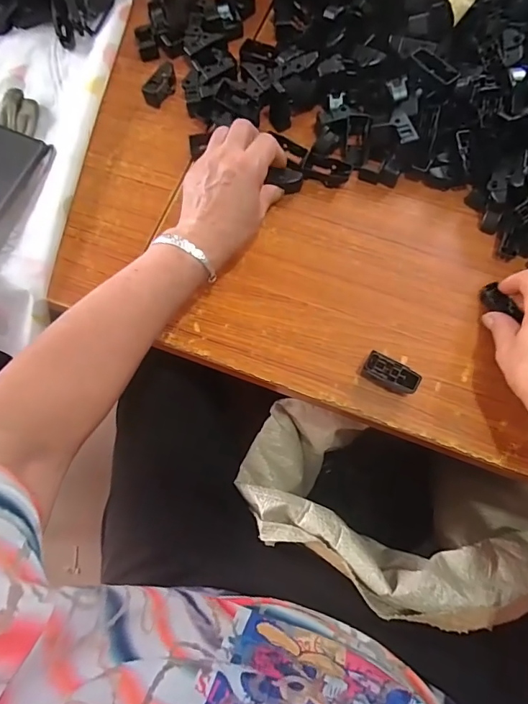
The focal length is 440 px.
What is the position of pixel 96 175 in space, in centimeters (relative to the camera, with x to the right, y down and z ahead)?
(-18.3, -19.3, 48.7)

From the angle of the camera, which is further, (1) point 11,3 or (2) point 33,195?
(1) point 11,3

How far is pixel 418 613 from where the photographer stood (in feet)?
1.410

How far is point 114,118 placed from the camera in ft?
1.668

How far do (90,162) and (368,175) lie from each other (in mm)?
303

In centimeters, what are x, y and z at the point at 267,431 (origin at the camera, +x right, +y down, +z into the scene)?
(0.5, 9.5, 52.7)

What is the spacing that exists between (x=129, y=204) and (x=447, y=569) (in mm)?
505

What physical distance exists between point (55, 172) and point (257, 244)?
0.774ft

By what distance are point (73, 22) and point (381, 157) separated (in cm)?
41.4

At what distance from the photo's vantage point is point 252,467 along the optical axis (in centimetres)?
52.6

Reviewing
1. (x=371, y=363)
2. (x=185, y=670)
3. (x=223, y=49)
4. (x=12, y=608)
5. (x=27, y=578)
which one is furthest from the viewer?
(x=223, y=49)

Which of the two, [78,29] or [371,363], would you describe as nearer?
[371,363]

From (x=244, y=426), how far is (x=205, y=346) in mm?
220

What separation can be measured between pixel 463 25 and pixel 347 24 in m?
0.123

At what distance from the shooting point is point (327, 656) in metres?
0.363

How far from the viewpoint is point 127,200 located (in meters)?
0.478

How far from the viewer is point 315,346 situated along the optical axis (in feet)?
1.386

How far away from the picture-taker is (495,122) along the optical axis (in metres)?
0.429

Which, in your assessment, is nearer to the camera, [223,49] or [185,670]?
[185,670]

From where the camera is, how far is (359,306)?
433 mm

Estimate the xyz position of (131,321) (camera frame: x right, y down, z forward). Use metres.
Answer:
(-0.103, -0.024, 0.344)

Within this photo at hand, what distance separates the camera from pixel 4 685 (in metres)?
0.195

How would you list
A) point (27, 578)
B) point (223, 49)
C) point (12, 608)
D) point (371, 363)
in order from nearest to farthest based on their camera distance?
point (12, 608)
point (27, 578)
point (371, 363)
point (223, 49)
